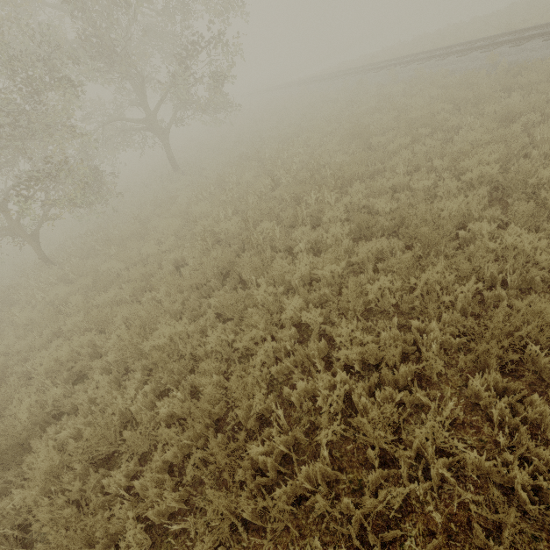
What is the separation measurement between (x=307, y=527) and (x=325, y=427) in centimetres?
94

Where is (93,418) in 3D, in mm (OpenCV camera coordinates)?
(-3076, 2434, 4788)

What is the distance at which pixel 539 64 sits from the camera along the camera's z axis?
9.06m

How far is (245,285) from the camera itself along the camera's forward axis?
257 inches

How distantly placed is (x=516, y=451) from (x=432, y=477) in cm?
92

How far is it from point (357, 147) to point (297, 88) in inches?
873

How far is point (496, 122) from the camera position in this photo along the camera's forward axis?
7.63 m

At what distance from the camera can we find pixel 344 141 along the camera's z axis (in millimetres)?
10712

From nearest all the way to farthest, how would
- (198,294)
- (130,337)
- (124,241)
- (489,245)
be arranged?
(489,245) → (130,337) → (198,294) → (124,241)

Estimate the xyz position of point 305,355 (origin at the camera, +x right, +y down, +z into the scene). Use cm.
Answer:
(46, 122, 424)

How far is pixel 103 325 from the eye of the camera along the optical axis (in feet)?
21.9

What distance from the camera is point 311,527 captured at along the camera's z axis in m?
2.90

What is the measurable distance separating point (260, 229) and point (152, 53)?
14.2 metres

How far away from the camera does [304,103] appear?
67.7 ft

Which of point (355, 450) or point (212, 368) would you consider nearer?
point (355, 450)

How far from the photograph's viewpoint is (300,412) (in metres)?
3.84

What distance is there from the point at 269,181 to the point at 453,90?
7.23m

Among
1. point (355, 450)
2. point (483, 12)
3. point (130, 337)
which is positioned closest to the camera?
point (355, 450)

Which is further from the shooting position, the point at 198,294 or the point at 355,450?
the point at 198,294

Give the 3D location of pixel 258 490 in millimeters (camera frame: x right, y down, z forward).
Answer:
(-191, 2467, 3232)

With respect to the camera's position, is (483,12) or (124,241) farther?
(483,12)

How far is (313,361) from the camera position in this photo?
14.2ft
